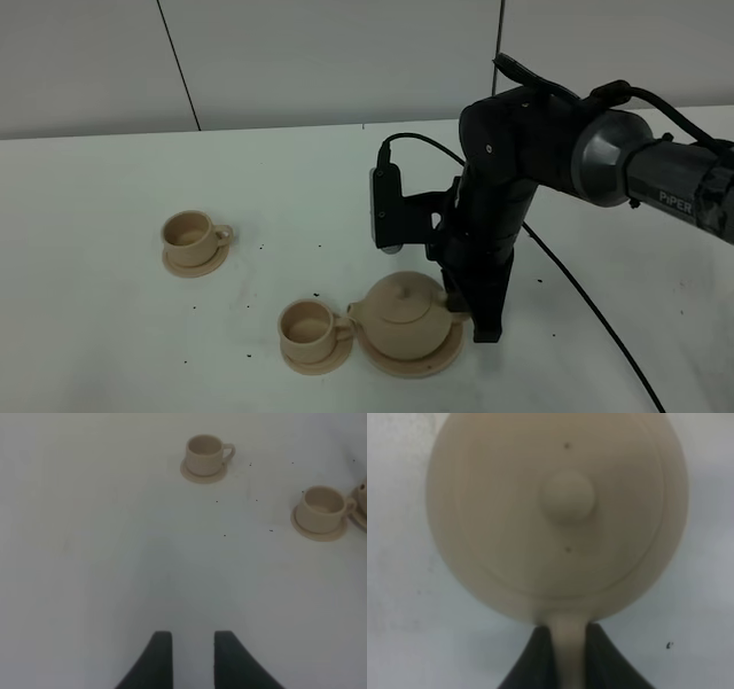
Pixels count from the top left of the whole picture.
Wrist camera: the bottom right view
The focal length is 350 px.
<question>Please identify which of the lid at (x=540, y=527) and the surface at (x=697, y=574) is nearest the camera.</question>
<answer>The lid at (x=540, y=527)</answer>
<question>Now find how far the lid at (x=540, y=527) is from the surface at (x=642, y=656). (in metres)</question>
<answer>0.101m</answer>
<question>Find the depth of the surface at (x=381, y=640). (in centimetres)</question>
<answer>18.5cm</answer>
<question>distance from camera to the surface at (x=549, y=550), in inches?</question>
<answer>6.3in</answer>
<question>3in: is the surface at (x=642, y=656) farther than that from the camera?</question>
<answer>Yep</answer>
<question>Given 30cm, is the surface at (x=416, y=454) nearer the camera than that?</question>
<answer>Yep</answer>
